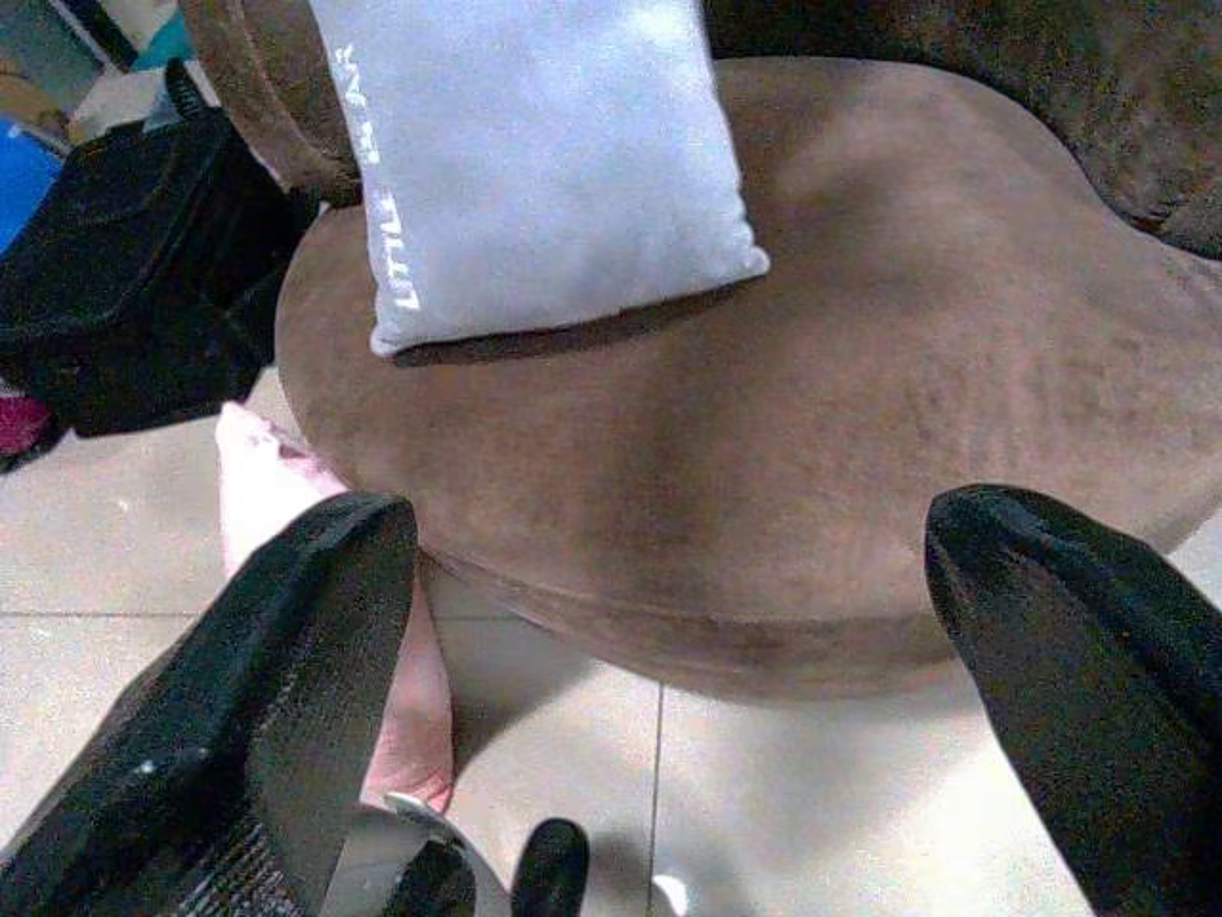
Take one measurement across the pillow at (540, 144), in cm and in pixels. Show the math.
Actual span ≈ 23.1 cm
Endpoints: (364, 176), (721, 112)
Apparent span = √((721 − 364)² + (176 − 112)²) = 363 px
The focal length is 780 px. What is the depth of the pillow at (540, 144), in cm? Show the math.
Depth = focal length × actual span ÷ apparent span = 780 × 23.1 ÷ 363 = 49.6 cm
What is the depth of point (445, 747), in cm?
79.8
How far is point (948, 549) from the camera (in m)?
0.098
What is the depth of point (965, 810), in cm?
70.2
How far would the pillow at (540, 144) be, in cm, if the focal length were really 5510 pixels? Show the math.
Depth = focal length × actual span ÷ apparent span = 5510 × 23.1 ÷ 363 = 350.6 cm
